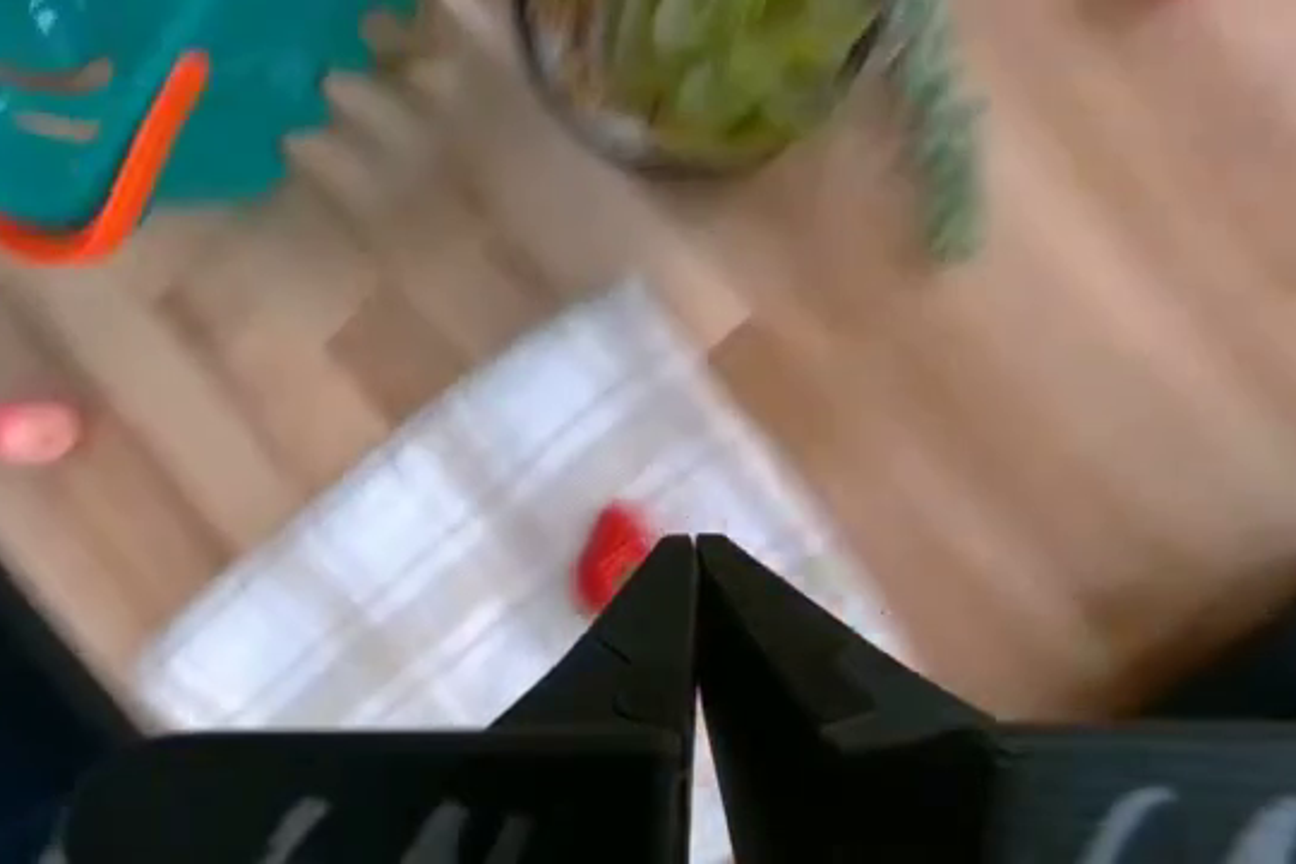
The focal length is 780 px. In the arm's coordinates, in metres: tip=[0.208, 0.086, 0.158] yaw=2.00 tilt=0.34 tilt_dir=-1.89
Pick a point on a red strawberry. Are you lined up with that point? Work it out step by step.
Red strawberry: at (620, 541)
Where the gripper would land: (778, 424)
Error right in the image ≈ -0.049 m
Error up in the image ≈ -0.038 m
Image right, in the arm's axes = (cos(yaw), sin(yaw)) = (cos(2.00), sin(2.00)) = (-0.416, 0.909)
Image up, in the arm's axes = (-sin(yaw), cos(yaw)) = (-0.909, -0.416)
Move = error right × image right + error up × image up = -0.049 × (-0.416, 0.909) + (-0.038) × (-0.909, -0.416) = (0.055, -0.029) m
New position = tip + move = (0.208, 0.086) + (0.055, -0.029) = (0.263, 0.057) m
Length of the move = √(0.055² + (-0.029)²) = 0.062 m
Lined up (within 0.02 m)? 0.062 ≥ 0.02, so no
